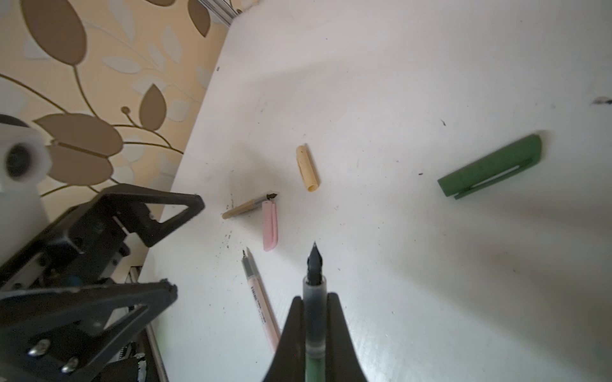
The dark green cap at x=490, y=167 sits 13.8 centimetres from the camera.
The dark green cap at x=490, y=167 measures 1.8 centimetres across.
The dark green pen at x=314, y=264 lies at a distance from the dark green cap at x=490, y=167 of about 13.1 centimetres.
